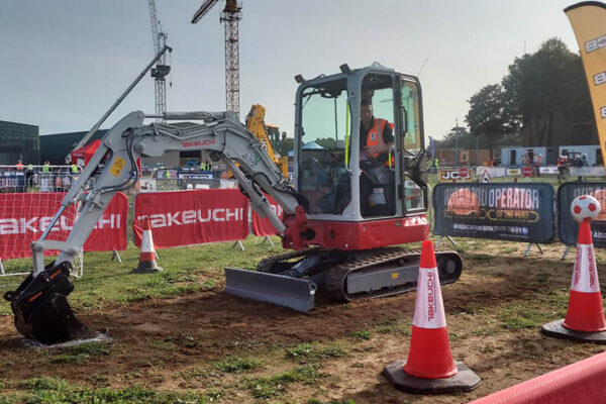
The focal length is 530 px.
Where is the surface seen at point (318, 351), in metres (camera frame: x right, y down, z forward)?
(0.15, 1.45, 5.11)

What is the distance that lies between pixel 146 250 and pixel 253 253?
259cm

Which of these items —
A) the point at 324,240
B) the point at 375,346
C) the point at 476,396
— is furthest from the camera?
the point at 324,240

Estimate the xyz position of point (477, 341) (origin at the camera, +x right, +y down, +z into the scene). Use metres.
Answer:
(1.76, 1.41, 5.34)

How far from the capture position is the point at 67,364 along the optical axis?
15.8 feet

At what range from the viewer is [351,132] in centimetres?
698

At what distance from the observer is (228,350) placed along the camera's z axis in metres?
5.20

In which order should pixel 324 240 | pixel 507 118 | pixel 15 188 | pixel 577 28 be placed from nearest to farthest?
pixel 324 240, pixel 577 28, pixel 15 188, pixel 507 118

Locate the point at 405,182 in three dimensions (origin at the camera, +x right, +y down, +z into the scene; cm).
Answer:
(146, -28, 754)

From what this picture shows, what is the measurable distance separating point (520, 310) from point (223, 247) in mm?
7192

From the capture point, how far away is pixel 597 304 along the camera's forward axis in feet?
17.4

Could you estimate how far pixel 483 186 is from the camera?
1130cm

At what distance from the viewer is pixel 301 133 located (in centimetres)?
781

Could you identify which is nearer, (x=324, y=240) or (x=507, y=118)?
(x=324, y=240)

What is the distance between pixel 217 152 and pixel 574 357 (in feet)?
14.9

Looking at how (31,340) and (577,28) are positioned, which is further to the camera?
(577,28)

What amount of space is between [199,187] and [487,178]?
13090 mm

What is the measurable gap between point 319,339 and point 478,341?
1607mm

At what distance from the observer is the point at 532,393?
8.48ft

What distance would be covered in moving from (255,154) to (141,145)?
1.55m

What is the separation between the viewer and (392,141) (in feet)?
24.0

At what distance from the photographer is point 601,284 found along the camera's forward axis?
786 cm

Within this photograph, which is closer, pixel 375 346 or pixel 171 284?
pixel 375 346
